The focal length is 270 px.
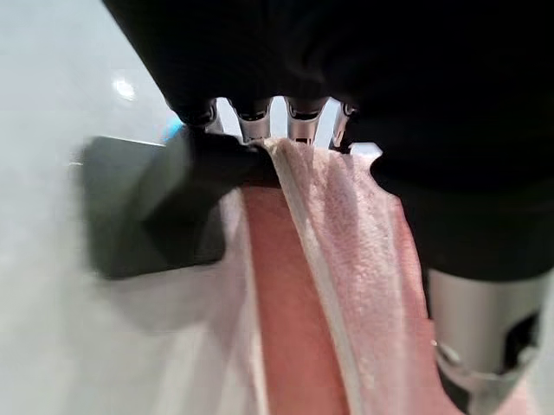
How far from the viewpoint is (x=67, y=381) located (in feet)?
0.381

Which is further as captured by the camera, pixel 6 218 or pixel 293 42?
pixel 6 218

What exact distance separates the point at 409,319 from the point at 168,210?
0.150 metres

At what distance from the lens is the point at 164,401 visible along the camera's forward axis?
0.454 feet

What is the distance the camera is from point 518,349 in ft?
0.234

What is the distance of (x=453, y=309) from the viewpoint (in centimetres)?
7.8

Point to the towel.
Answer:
(346, 260)

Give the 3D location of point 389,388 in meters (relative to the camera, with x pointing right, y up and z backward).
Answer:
(0.057, -0.089, -0.146)

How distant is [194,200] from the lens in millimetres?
138

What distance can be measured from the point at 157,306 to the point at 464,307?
14.0cm

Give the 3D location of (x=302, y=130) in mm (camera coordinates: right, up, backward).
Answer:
(9, 45, -130)

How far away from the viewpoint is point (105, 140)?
150 millimetres

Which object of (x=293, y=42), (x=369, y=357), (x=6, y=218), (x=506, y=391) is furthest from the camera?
(x=369, y=357)

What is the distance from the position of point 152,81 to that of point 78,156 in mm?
74

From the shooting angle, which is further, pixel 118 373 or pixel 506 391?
pixel 118 373

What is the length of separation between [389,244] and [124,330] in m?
0.156

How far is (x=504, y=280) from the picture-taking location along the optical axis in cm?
6.5

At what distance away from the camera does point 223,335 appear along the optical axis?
0.167 metres
